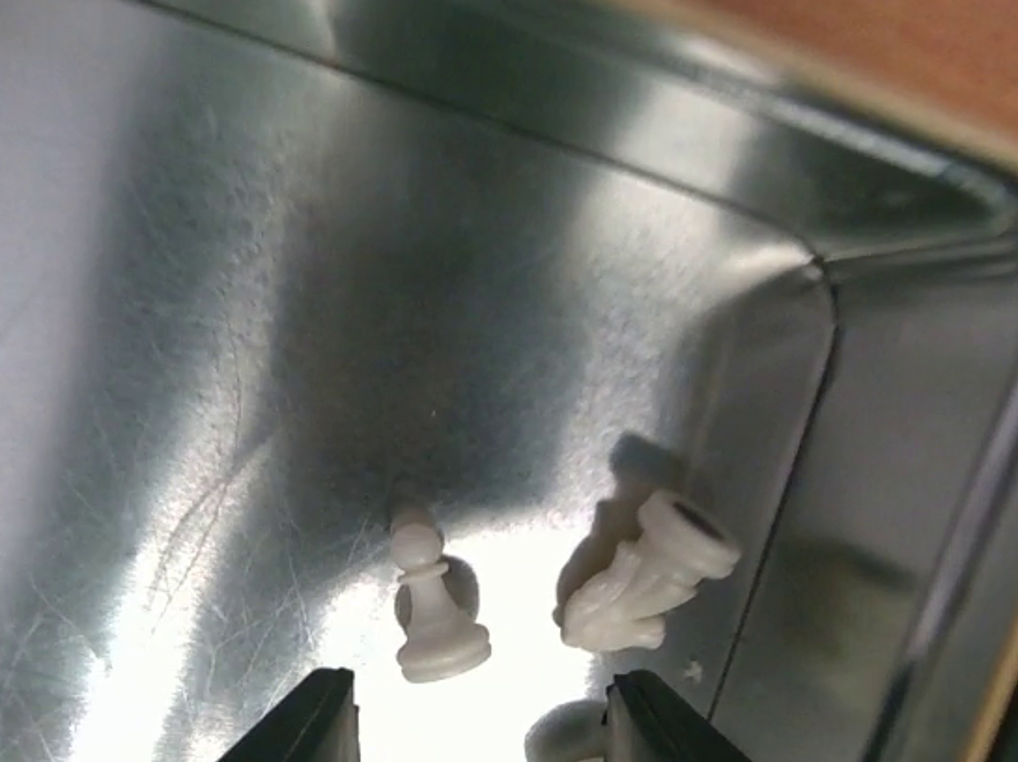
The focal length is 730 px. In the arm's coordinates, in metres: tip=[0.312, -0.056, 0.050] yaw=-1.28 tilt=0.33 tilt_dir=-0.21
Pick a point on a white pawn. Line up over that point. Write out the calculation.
White pawn: pixel (449, 645)
Going straight down, the gripper lands at: (458, 637)
Gap right in the picture ≈ -0.001 m
Gap up in the picture ≈ -0.001 m
Picture right, in the arm's axes = (cos(yaw), sin(yaw)) = (cos(-1.28), sin(-1.28)) = (0.287, -0.958)
Picture up, in the arm's axes = (-sin(yaw), cos(yaw)) = (0.958, 0.287)
Move = gap right × picture right + gap up × picture up = -0.001 × (0.287, -0.958) + (-0.001) × (0.958, 0.287) = (-0.001, 0.001) m
Goal = tip + move = (0.312, -0.056) + (-0.001, 0.001) = (0.311, -0.055) m
Distance to move = √((-0.001)² + 0.001²) = 0.001 m
Lined up to begin with (within 0.02 m)? 0.001 < 0.02, so yes
